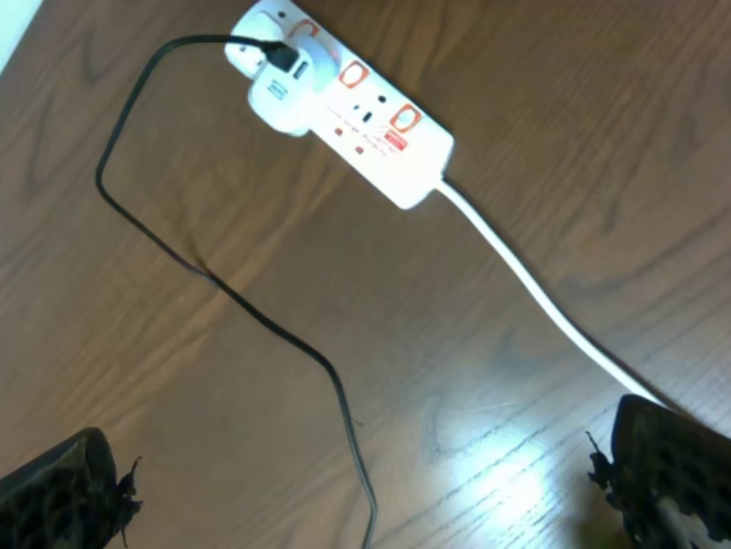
(1) Is the socket near x=367, y=121 on the gripper's line, within 0.01 m? Reply YES or NO.
Solution: NO.
(2) Report the distance the socket near x=367, y=121 lies ahead of the fingertips along the gripper's heading. Measure in m. Roughly is fine.
Solution: About 0.32 m.
